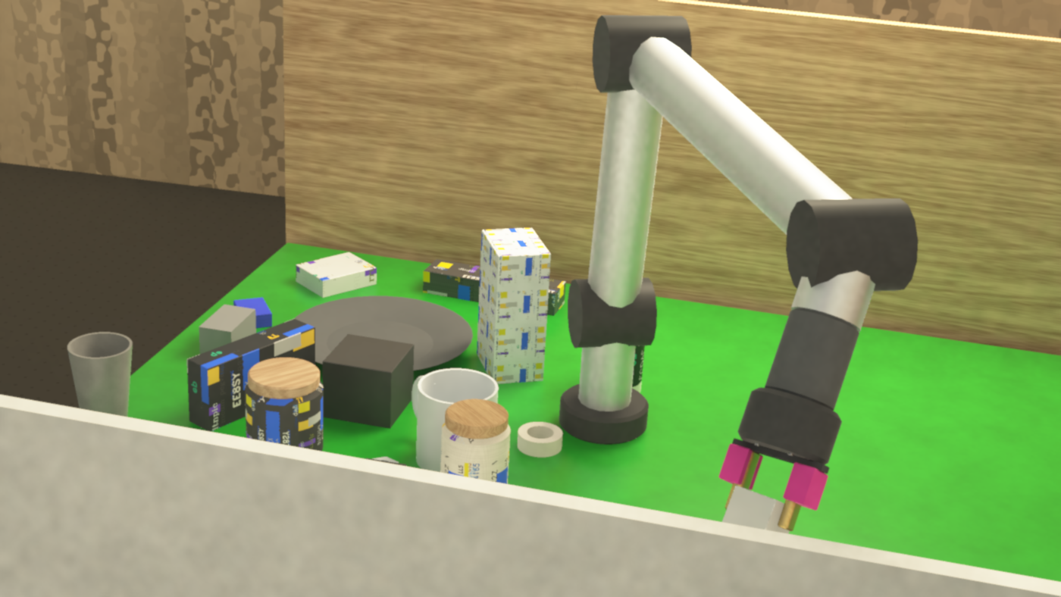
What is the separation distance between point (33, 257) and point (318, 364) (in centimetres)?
251.1

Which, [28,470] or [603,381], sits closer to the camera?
[28,470]

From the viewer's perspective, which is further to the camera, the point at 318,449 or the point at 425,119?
the point at 425,119

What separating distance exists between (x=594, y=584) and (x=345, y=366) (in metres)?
0.645

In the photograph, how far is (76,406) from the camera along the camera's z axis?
3.433m

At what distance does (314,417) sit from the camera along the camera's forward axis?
5.657ft

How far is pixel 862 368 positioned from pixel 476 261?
617mm

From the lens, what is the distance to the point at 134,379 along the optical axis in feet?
6.292

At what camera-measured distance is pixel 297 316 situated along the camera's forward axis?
2.074 m

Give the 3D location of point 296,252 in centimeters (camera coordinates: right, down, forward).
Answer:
(-36.0, -7.1, 234.0)

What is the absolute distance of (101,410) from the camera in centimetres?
177.2

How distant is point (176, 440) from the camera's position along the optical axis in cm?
130.3

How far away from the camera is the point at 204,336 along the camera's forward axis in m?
1.976

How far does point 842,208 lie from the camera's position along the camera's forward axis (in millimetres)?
1314

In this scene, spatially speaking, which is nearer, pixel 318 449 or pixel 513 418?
pixel 318 449

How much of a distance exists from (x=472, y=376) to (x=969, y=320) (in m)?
0.800

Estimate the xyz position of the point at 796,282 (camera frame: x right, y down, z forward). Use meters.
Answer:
(0.236, -0.014, 1.352)

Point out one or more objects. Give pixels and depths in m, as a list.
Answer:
- jar [285, 403]: 1.696 m
- box [513, 304]: 1.917 m
